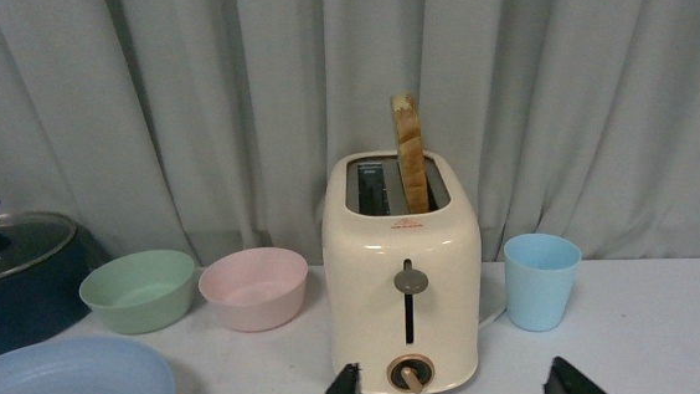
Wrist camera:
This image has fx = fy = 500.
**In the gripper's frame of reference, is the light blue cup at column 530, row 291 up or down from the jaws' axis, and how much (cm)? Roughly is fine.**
The gripper should go 20 cm down.

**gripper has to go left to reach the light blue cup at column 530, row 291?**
No

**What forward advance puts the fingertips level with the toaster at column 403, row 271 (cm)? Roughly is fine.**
22 cm or so.

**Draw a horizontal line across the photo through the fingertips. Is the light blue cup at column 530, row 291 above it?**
Yes.

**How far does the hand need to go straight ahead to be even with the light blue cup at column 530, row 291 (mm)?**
331 mm from the fingertips.

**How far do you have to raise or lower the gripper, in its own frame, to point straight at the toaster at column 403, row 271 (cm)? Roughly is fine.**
Move the gripper 11 cm down.

